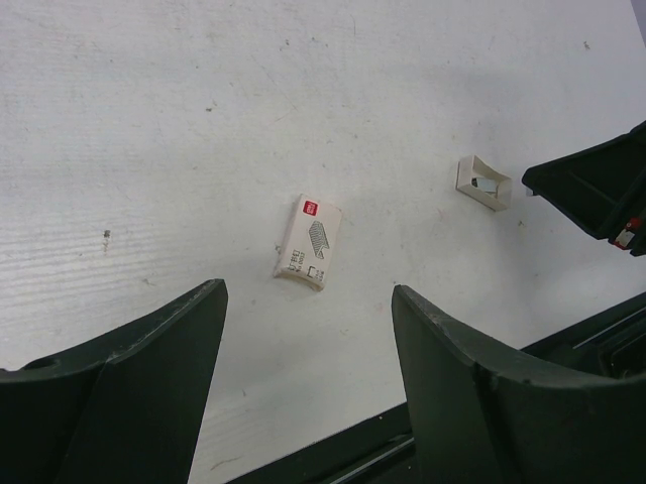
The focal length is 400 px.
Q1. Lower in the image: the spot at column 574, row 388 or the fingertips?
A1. the spot at column 574, row 388

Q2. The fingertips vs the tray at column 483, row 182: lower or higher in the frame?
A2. lower

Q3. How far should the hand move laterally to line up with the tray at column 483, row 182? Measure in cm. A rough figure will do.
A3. 15 centimetres right

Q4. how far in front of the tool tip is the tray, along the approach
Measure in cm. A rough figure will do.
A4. 19 centimetres

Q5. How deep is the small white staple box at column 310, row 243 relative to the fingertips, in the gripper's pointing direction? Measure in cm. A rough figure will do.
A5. 7 centimetres

